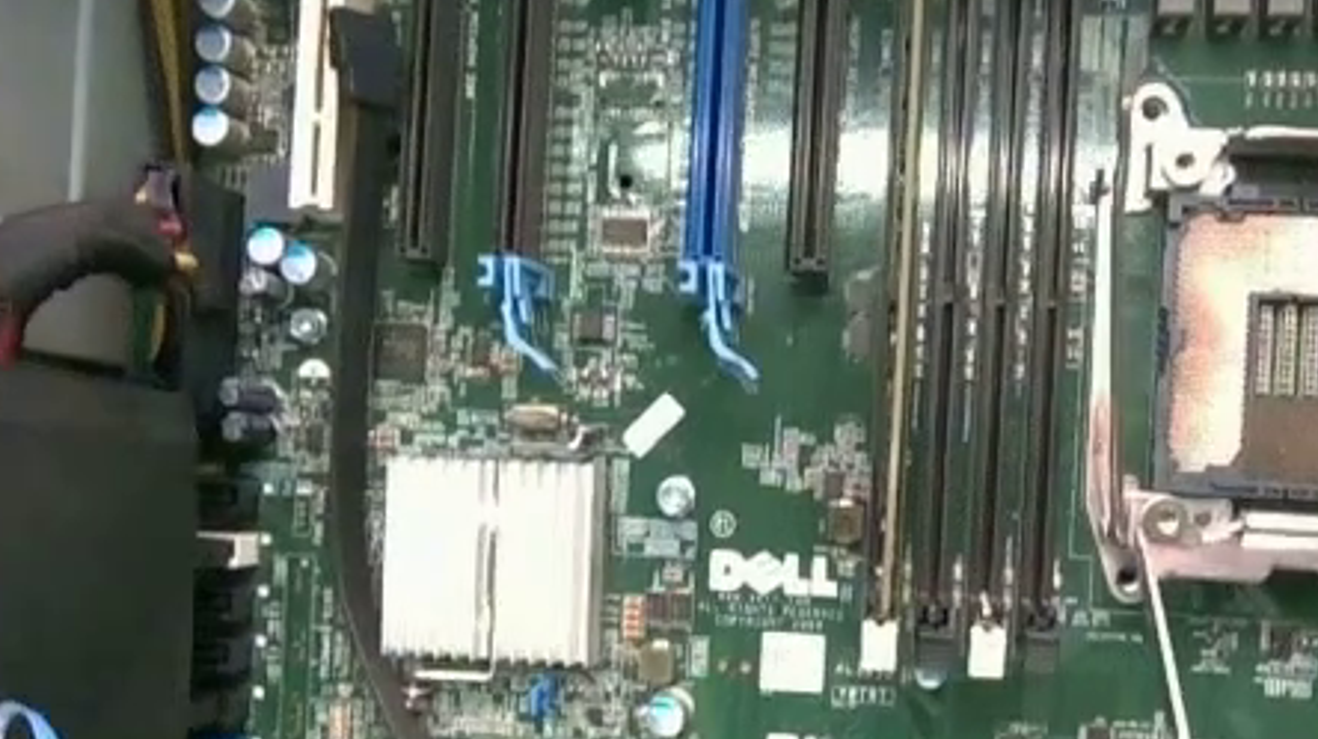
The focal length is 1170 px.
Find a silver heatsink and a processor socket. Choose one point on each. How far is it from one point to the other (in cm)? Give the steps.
Silver heatsink: pixel (497, 541), depth ≈ 23.7 cm
Processor socket: pixel (1292, 298), depth ≈ 22.8 cm
Offset across the image ≈ 16.5 cm
Depth offset = 23.7 - 22.8 = 0.9 cm
Straight-line distance = √(offset across the image² + depth offset²) = √(16.5² + 0.9²) = 16.5 cm
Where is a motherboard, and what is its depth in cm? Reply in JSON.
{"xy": [1016, 378], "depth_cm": 23.3}
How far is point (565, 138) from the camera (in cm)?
24.6
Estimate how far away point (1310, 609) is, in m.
0.231
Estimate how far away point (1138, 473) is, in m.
0.232
